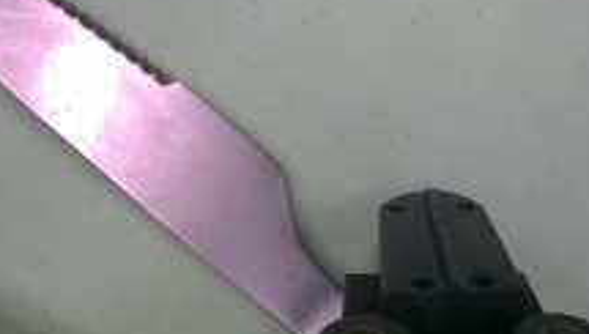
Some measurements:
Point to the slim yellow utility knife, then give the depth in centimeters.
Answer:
Not found
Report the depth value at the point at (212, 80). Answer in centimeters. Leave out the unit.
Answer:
11.5
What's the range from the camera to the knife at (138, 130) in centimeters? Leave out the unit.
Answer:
11.5
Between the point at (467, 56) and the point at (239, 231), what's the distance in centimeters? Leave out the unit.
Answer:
5.6
